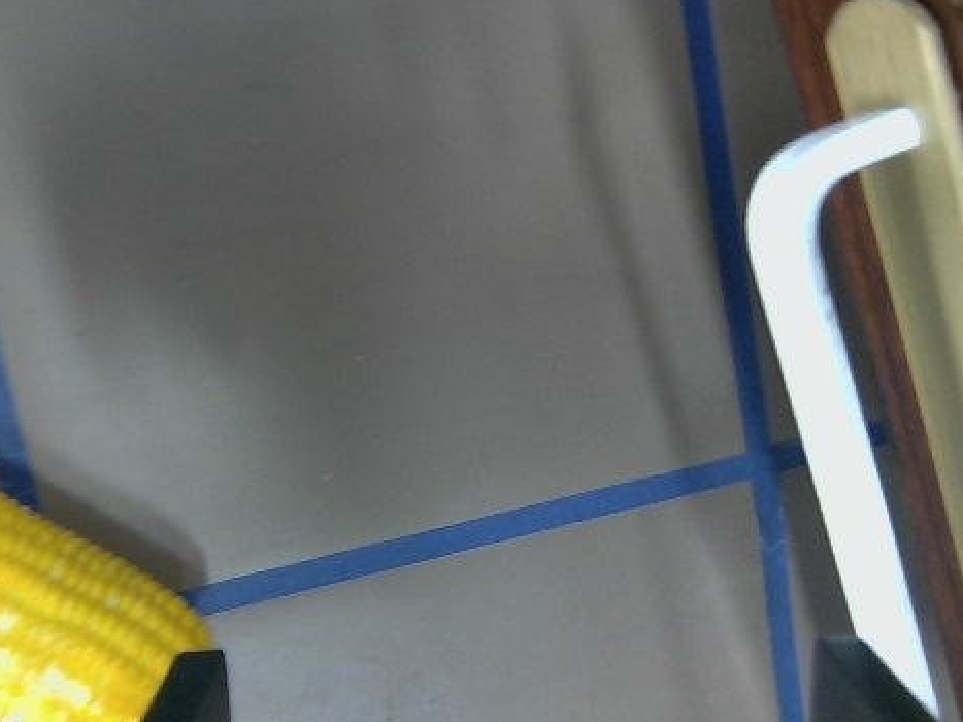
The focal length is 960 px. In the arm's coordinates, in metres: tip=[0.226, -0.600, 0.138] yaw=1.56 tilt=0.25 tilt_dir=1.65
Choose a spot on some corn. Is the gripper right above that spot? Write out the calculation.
Corn: pixel (1, 609)
Spot straight below the gripper: (360, 460)
Gap right in the picture ≈ -0.102 m
Gap up in the picture ≈ -0.022 m
Picture right, in the arm's axes = (cos(yaw), sin(yaw)) = (cos(1.56), sin(1.56)) = (0.011, 1.000)
Picture up, in the arm's axes = (-sin(yaw), cos(yaw)) = (-1.000, 0.011)
Move = gap right × picture right + gap up × picture up = -0.102 × (0.011, 1.000) + (-0.022) × (-1.000, 0.011) = (0.021, -0.102) m
New position = tip + move = (0.226, -0.600) + (0.021, -0.102) = (0.247, -0.702) m
Distance to move = √(0.021² + (-0.102)²) = 0.104 m
Lined up (within 0.02 m)? 0.104 ≥ 0.02, so no
